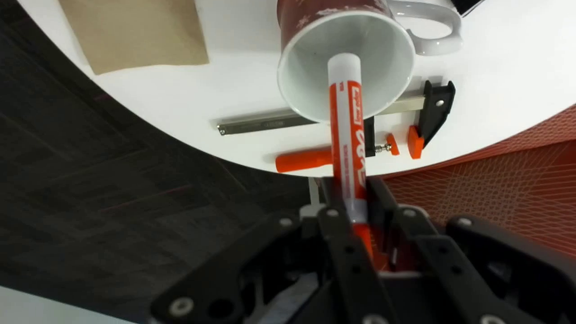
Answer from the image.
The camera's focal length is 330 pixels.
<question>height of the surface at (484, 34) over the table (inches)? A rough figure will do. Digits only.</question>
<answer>0</answer>
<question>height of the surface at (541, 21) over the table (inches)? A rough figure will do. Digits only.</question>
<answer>0</answer>
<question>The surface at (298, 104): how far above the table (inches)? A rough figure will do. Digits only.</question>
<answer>4</answer>
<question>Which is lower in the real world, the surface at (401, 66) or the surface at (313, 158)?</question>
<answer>surface at (313, 158)</answer>
